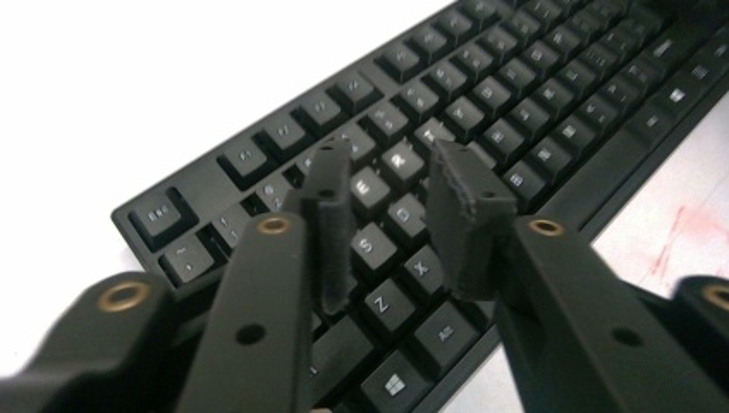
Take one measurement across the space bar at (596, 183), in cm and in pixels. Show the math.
Real size ≈ 1.6 cm
Endpoints: (581, 168), (609, 196)
Size in pixels = sqrt((609 - 581)^2 + (196 - 168)^2) = 40 px
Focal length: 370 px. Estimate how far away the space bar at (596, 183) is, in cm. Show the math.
Depth = focal length * real size / size in pixels = 370 * 1.6 / 40 = 14.8 cm
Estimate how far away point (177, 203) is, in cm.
13.9
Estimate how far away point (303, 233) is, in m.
0.076
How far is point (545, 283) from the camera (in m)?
0.063
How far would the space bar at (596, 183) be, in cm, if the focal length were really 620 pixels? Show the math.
Depth = focal length * real size / size in pixels = 620 * 1.6 / 40 = 24.8 cm
